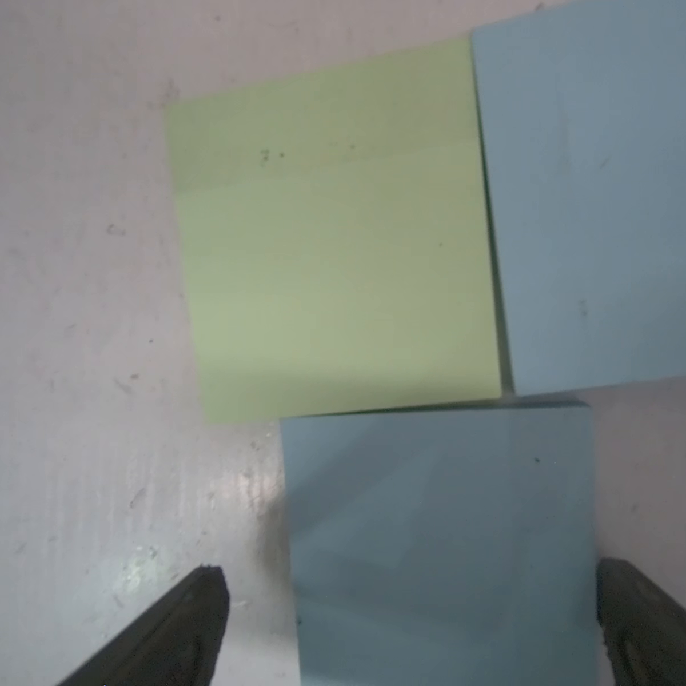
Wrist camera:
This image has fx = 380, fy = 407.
### Estimate the distance between the camera and the blue note at (442, 505). I need it in centimetres.
9.1

### Wrist camera view: which way, up or down, to aim the gripper at the blue note at (442, 505)?
up

### I need to line up with the blue note at (442, 505). How far sideways in centimetres? Count right as positive.
1.1

